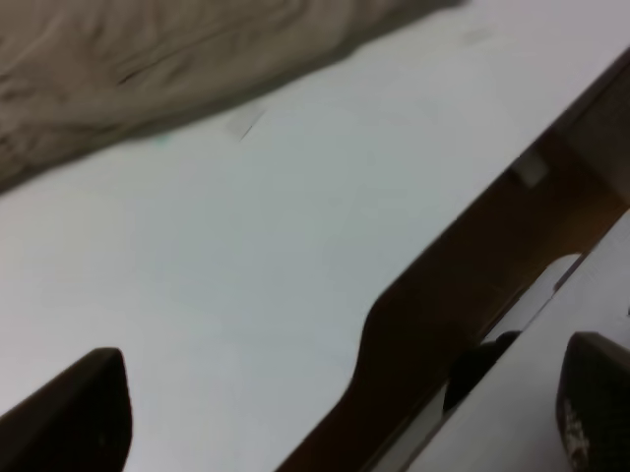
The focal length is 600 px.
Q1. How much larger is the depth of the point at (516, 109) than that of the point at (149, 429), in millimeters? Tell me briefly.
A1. It's 91 millimeters deeper.

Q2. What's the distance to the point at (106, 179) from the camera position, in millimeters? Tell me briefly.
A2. Estimated at 343 millimeters.

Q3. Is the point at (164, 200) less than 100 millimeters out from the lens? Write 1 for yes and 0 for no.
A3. 0

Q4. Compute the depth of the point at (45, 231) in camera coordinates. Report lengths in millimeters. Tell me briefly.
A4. 330 millimeters or so.

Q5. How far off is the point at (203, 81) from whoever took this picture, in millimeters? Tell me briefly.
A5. Maybe 366 millimeters.

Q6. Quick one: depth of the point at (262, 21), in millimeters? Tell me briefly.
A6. The depth is 375 millimeters.

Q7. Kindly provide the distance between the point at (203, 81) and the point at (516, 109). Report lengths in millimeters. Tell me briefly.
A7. That's roughly 199 millimeters.

